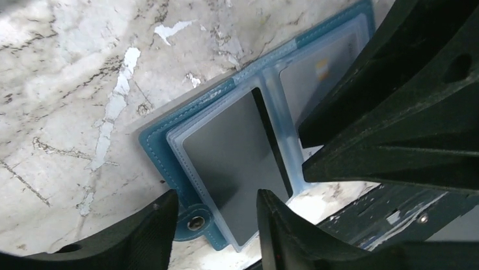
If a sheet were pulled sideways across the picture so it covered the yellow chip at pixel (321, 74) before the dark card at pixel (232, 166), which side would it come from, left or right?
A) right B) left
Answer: A
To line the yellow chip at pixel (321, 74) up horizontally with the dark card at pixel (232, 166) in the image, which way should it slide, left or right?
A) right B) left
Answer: B
